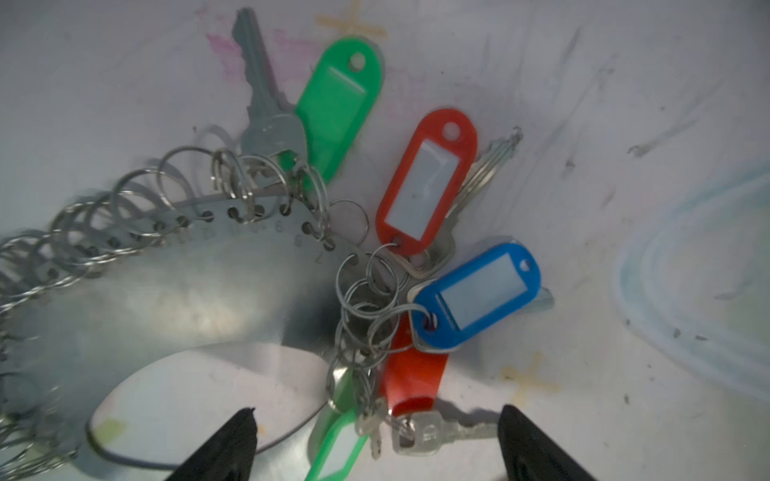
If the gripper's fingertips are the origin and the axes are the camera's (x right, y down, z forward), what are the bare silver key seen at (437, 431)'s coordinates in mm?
(26, 13, 15)
